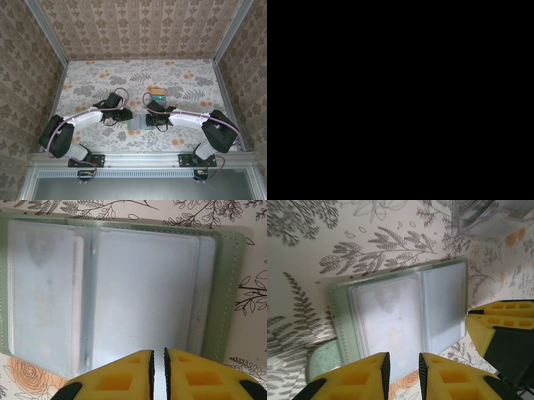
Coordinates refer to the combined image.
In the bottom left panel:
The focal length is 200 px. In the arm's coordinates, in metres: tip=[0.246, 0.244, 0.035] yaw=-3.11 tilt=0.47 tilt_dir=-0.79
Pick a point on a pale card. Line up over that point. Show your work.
Pale card: pixel (41, 297)
Spot straight below the gripper: (169, 343)
Error right in the image ≈ -0.086 m
Error up in the image ≈ 0.022 m
Image right, in the arm's axes = (cos(yaw), sin(yaw)) = (cos(-3.11), sin(-3.11)) = (-1.000, -0.032)
Image up, in the arm's axes = (-sin(yaw), cos(yaw)) = (0.032, -1.000)
Move = error right × image right + error up × image up = -0.086 × (-1.000, -0.032) + 0.022 × (0.032, -1.000) = (0.087, -0.019) m
Goal = tip + move = (0.246, 0.244) + (0.087, -0.019) = (0.333, 0.225) m
Distance to move = √(0.087² + (-0.019)²) = 0.089 m
Already lined up (within 0.02 m)? 0.089 ≥ 0.02, so no
